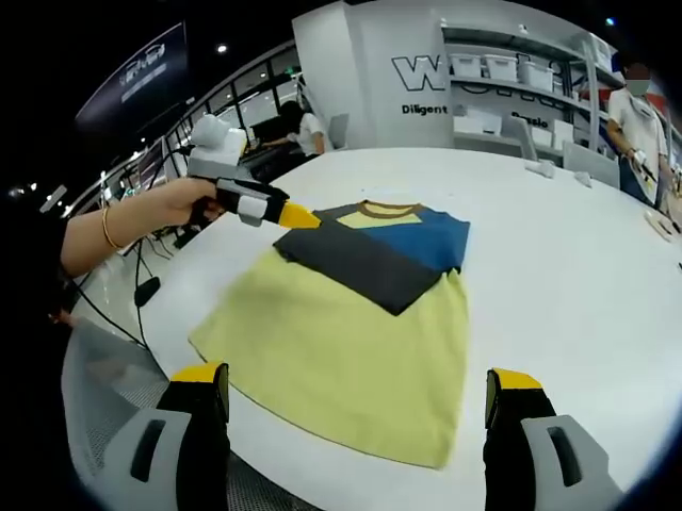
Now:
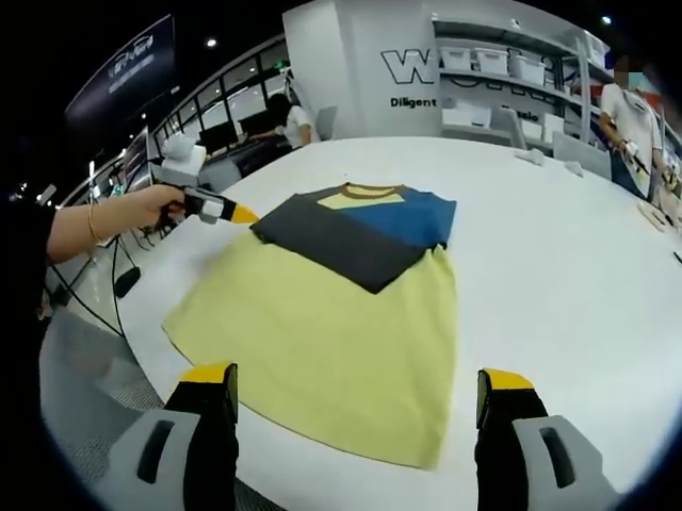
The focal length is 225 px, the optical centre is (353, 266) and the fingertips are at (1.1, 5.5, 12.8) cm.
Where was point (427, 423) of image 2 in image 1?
[439, 429]
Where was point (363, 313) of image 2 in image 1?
[383, 333]
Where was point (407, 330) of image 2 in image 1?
[424, 349]
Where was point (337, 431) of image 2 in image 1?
[357, 435]
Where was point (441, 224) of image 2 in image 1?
[456, 245]
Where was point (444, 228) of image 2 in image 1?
[459, 250]
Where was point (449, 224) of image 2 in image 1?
[463, 246]
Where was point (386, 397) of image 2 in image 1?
[404, 407]
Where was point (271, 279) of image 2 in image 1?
[296, 298]
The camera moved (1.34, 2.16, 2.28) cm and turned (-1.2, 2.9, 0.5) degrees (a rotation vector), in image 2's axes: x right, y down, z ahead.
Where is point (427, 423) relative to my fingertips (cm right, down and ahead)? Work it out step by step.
Match in image 1: (439, 429)
Lens distortion: too large to triangulate
Depth by eye ~ 12.9 cm
Right of the camera ~ 5.4 cm
Down from the camera ~ 11.5 cm
From the fingertips = (right, down, depth) - fingertips = (5.4, 11.5, 12.9) - (1.1, 5.5, 12.8) = (4.3, 6.0, 0.1) cm
If I closed now, would that point be between the fingertips? no
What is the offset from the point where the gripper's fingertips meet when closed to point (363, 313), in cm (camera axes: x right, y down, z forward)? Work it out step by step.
Match in image 1: (383, 333)
Lens distortion: too large to triangulate
Depth by eye ~ 21.6 cm
Right of the camera = (x - centre x) * depth / focal length = (363 - 353) * 21.6 / 225 = 1.0 cm
Down from the camera = (y - centre y) * depth / focal length = (313 - 266) * 21.6 / 225 = 4.5 cm
From the fingertips = (right, down, depth) - fingertips = (1.0, 4.5, 21.6) - (1.1, 5.5, 12.8) = (-0.1, -1.0, 8.8) cm
If I closed now, would that point be between the fingertips? no
